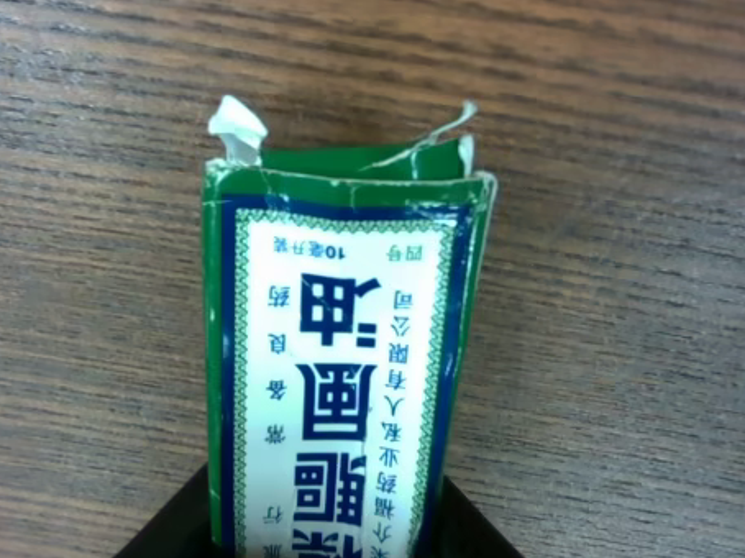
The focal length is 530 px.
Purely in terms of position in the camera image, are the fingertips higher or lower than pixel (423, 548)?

higher

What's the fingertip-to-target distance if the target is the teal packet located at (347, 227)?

55 mm

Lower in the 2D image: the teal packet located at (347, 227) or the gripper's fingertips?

the gripper's fingertips

